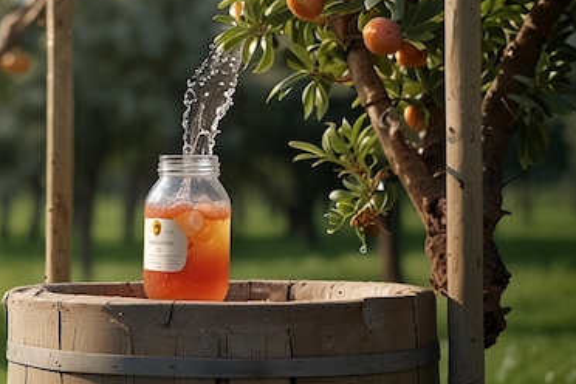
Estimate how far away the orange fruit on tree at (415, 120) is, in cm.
410.2
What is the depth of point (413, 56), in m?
3.80
